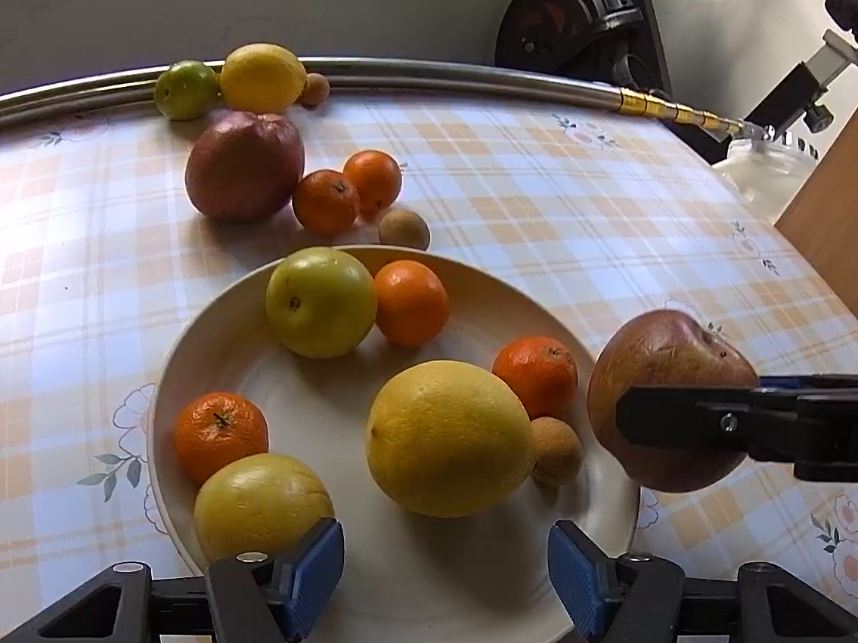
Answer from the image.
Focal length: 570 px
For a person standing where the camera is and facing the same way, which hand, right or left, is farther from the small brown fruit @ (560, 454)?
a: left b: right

a

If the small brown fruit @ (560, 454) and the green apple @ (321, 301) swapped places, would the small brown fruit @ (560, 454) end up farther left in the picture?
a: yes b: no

a

